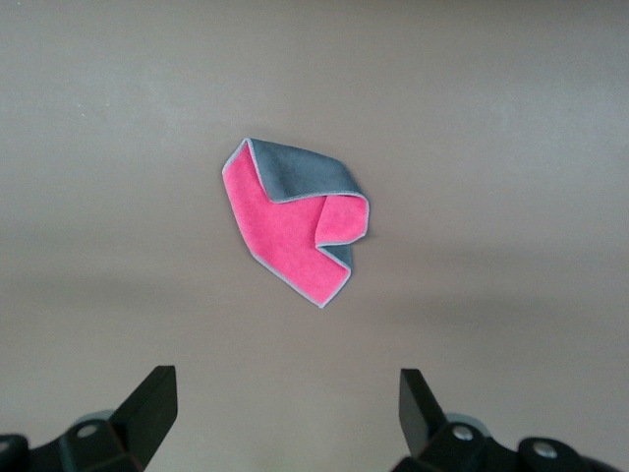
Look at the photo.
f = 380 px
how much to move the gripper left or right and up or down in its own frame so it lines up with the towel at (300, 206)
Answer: It's 10 mm left and 58 mm up.
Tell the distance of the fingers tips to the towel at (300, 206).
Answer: Around 406 mm, I'd say.
